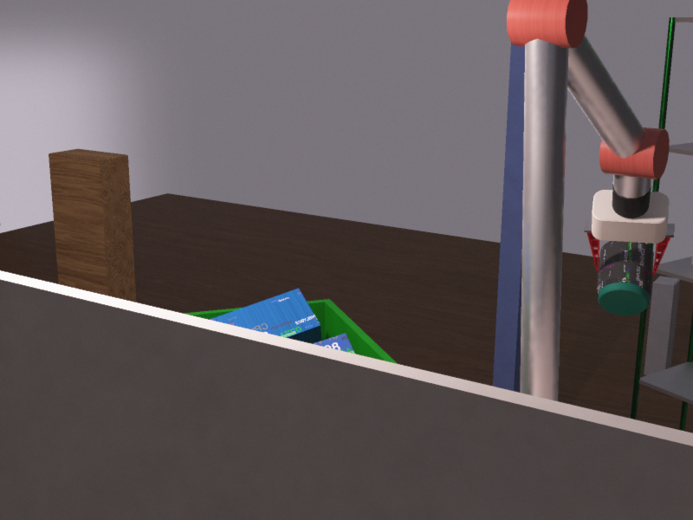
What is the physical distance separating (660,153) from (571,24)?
0.900 ft

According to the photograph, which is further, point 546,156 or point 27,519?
point 546,156

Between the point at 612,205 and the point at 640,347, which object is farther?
the point at 640,347

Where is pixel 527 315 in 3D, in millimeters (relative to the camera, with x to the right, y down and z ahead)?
(242, 74, 1236)

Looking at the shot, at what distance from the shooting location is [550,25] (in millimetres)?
1084

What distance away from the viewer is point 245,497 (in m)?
0.84

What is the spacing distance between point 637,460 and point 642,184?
0.75 metres

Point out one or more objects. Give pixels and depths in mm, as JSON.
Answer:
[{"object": "jar", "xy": [624, 277], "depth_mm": 1481}]

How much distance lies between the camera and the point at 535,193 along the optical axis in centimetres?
117.1

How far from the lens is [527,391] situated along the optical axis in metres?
1.27

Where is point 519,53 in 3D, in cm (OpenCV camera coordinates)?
(50.7, -60.7, 272.3)

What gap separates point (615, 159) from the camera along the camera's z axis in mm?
1272

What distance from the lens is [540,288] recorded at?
1.21m

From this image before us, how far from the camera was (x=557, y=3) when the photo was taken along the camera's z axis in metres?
1.08

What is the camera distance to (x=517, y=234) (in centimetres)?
285.4

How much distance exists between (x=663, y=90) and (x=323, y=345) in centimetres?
129.8

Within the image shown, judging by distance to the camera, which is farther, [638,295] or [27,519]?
[638,295]

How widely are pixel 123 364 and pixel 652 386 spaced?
1.77m
